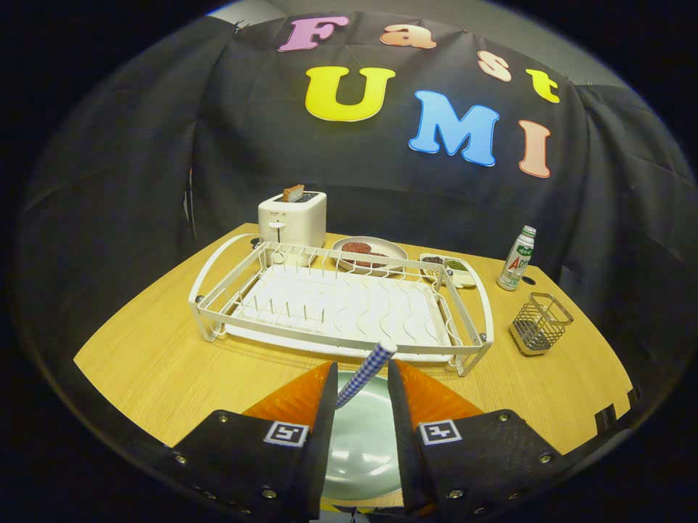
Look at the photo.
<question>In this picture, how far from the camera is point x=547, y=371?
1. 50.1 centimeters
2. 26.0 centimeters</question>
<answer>2</answer>
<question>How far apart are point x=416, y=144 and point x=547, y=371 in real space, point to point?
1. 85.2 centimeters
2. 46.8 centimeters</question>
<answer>1</answer>
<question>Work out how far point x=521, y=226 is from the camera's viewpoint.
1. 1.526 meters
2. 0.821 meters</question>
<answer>2</answer>
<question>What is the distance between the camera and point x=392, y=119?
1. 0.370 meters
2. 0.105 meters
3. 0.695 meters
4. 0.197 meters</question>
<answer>3</answer>
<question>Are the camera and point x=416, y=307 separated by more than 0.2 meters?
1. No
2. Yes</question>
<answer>2</answer>
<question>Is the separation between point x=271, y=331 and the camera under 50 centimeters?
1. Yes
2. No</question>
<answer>1</answer>
